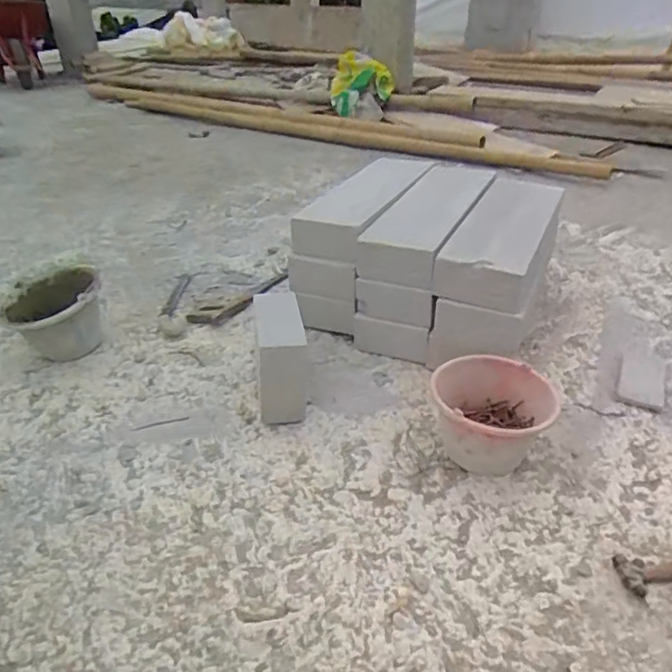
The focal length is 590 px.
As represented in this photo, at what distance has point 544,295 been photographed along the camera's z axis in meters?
1.811

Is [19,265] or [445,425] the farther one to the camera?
[19,265]

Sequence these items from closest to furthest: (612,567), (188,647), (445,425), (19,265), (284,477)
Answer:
1. (188,647)
2. (612,567)
3. (284,477)
4. (445,425)
5. (19,265)

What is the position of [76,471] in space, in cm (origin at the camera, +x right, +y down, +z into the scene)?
(-51.5, 26.9, 117.1)

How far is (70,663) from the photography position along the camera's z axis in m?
0.872

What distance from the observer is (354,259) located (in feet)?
4.855

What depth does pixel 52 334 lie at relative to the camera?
1.401m

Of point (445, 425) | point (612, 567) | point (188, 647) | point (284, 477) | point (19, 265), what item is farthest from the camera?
point (19, 265)

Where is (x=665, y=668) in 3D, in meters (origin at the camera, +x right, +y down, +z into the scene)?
(0.488, 0.492, 0.872)

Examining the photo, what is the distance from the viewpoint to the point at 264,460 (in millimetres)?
1218

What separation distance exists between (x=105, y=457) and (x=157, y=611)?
0.371 m

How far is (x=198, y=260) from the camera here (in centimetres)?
194.8

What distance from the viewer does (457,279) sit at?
134.9cm

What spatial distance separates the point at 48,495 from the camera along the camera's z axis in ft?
3.673

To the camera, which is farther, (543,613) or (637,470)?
(637,470)

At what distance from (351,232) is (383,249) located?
0.128m

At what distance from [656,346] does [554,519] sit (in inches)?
28.05

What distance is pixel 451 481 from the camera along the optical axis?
3.903 ft

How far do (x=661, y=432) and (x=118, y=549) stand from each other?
1.137 metres

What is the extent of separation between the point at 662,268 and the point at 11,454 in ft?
6.374

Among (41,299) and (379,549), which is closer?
(379,549)

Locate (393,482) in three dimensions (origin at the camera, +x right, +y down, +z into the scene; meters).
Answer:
(0.115, 0.293, 1.182)

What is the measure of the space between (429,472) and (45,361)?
0.958 m
